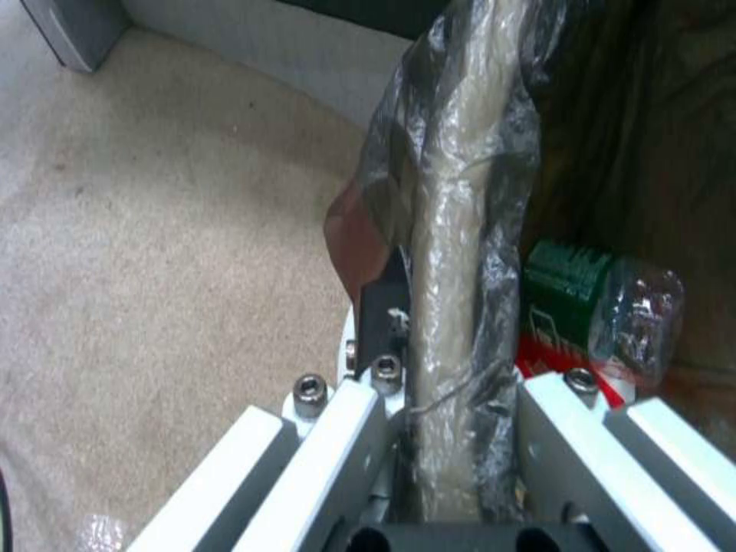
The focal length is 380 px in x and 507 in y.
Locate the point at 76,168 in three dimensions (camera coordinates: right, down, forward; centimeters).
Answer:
(-42.5, -12.4, 54.5)

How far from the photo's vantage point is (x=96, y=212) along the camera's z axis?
0.519 meters

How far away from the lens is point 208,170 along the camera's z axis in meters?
0.548

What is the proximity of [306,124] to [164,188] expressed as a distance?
0.717 feet

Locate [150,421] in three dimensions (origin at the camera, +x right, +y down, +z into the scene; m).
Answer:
(-0.245, 0.120, 0.424)

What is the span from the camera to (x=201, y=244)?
0.504 meters

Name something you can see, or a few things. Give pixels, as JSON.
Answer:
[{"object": "little green-labelled bottle", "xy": [606, 299]}]

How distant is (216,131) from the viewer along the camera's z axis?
0.574m

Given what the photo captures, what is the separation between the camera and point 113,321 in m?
0.464

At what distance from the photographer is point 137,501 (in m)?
0.396

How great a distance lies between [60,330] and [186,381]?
0.172 m

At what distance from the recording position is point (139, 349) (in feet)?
1.485

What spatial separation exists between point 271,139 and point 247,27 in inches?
4.76

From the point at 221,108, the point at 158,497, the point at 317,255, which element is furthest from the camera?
the point at 221,108

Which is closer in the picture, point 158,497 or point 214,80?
point 158,497

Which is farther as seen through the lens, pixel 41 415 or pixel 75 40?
pixel 75 40

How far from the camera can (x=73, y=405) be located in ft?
1.407
